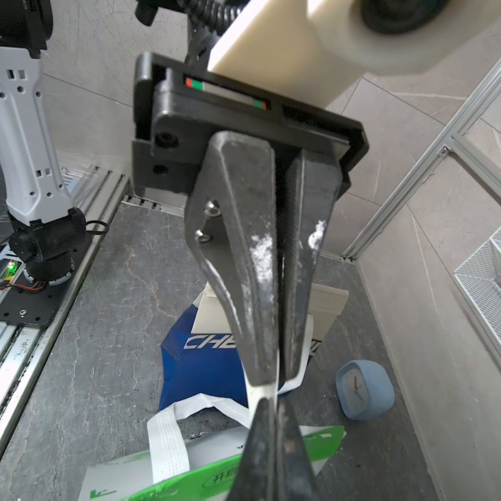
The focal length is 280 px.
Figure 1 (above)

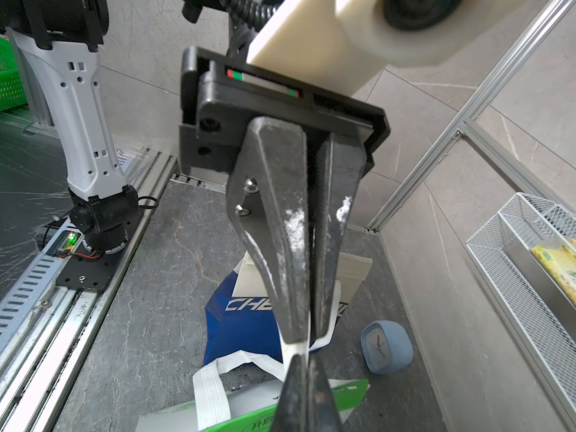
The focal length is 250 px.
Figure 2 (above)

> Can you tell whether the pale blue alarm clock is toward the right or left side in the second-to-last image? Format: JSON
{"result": "right"}
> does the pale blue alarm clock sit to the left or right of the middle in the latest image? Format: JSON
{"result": "right"}
